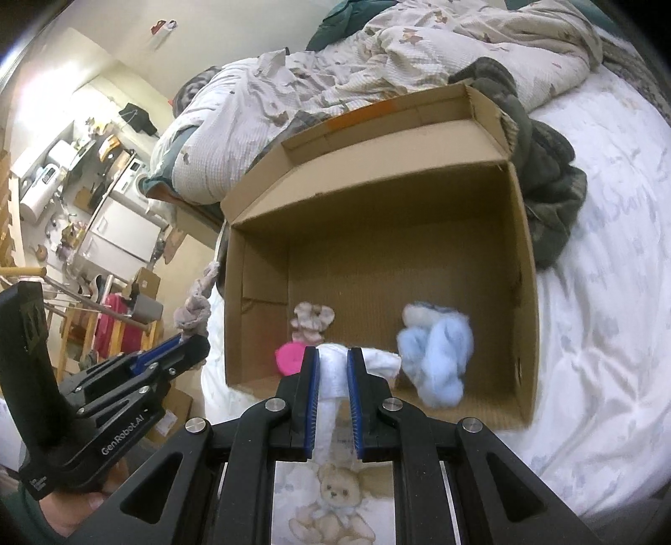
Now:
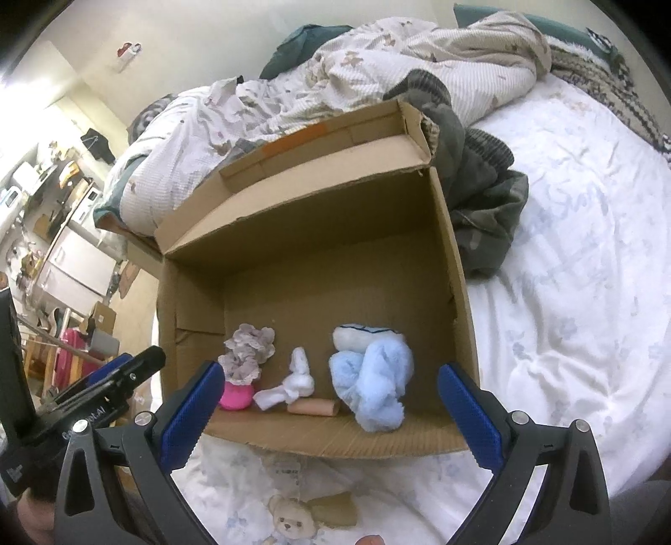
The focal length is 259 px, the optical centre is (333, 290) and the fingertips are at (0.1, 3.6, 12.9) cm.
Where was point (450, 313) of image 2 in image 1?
[511, 300]
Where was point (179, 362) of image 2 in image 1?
[243, 331]
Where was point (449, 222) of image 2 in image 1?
[525, 218]
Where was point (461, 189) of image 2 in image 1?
[527, 181]
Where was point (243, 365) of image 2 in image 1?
[306, 335]
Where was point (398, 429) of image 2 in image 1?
[457, 406]
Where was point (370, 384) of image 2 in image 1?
[435, 361]
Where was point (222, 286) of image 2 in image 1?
[288, 258]
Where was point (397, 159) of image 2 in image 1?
[475, 149]
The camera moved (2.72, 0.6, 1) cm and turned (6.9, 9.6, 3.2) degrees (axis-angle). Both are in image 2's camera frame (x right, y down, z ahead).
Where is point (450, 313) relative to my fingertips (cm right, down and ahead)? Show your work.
In image 1: (511, 300)
Lens distortion: too large to triangulate
Depth by eye: about 22.1 cm
Right of the camera: about 10.8 cm
Down from the camera: about 2.1 cm
From the fingertips = (right, down, depth) - fingertips = (10.8, 2.1, 22.1) - (0.1, 3.6, 12.9) = (10.7, -1.5, 9.2) cm
Between the fingers? no
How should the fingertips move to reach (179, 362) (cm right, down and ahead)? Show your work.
In image 1: (243, 331)
Lens distortion: too large to triangulate
Depth by eye: about 24.1 cm
Right of the camera: about -17.0 cm
Down from the camera: about 7.9 cm
From the fingertips = (right, down, depth) - fingertips = (-17.0, 7.9, 24.1) - (0.1, 3.6, 12.9) = (-17.1, 4.3, 11.2) cm
Between the fingers? no
